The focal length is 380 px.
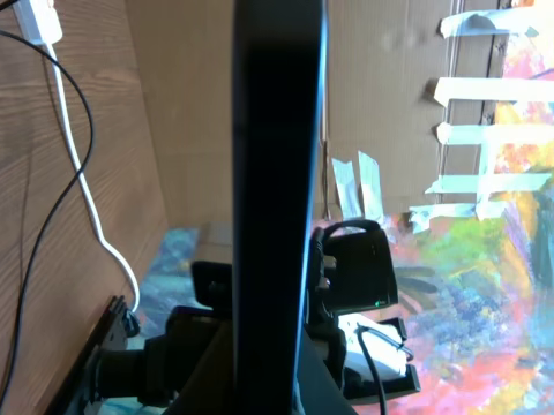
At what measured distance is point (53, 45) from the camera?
1.671 ft

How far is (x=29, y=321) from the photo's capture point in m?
0.411

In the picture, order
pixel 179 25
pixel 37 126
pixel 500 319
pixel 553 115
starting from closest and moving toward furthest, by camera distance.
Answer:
pixel 37 126, pixel 179 25, pixel 553 115, pixel 500 319

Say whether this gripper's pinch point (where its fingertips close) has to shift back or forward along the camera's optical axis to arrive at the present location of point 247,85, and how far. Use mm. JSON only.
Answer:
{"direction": "back", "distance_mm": 51}

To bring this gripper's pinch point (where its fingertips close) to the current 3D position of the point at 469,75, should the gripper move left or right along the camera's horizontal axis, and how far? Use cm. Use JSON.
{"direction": "right", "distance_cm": 46.4}

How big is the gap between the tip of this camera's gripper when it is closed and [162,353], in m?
0.444

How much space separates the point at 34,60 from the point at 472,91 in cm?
92.4

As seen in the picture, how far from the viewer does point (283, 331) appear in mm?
57

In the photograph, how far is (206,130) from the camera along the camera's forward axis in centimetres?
93.9

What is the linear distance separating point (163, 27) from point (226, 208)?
47.1cm

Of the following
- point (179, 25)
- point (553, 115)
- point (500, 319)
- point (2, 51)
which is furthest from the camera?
point (500, 319)

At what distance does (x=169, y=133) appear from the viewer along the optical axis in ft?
3.070

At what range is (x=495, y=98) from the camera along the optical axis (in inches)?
37.44

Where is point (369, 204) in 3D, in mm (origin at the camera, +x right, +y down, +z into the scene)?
(250, -8, 1038)

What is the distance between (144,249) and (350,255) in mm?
647

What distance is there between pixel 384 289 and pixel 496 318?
1189 millimetres

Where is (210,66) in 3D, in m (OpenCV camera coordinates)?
(-0.158, -0.335, 0.879)

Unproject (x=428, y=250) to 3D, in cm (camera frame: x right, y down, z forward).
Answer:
(43.9, 12.6, 112.0)

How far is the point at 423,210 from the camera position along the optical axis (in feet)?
3.484

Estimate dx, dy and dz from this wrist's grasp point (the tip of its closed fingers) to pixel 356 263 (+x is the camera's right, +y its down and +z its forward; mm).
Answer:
(63, 6, 174)

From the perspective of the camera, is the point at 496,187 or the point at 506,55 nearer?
the point at 506,55

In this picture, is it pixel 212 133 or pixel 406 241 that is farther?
pixel 406 241

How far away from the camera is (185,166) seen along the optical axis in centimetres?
97.1

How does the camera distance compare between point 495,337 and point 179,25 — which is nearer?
point 179,25

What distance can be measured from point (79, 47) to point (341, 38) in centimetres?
56.0

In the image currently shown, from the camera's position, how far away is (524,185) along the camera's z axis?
1053 mm

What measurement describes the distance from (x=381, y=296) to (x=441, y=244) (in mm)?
938
